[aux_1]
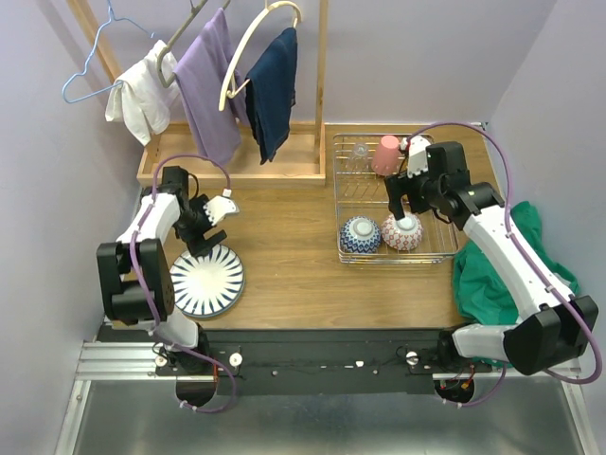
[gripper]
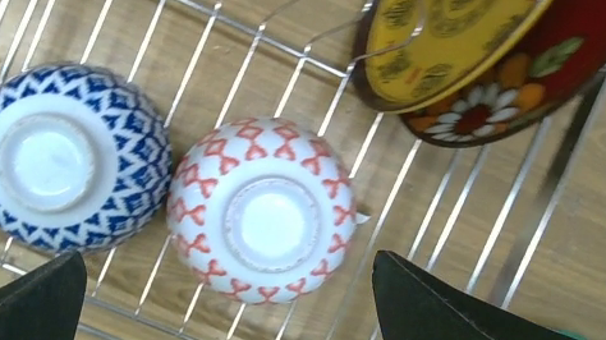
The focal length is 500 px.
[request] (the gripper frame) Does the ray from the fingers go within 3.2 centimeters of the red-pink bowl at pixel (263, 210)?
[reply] No
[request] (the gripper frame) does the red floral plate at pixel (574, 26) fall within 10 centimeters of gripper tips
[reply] No
